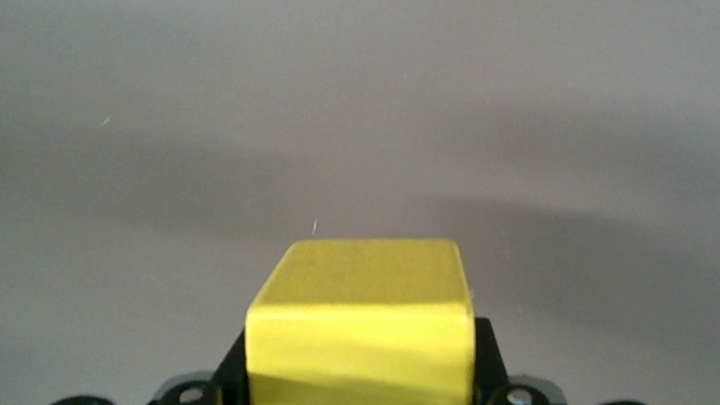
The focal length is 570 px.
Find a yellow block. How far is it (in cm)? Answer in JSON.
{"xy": [360, 329], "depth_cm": 11.9}
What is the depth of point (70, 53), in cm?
30.0
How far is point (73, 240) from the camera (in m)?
0.326
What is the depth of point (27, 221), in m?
0.325
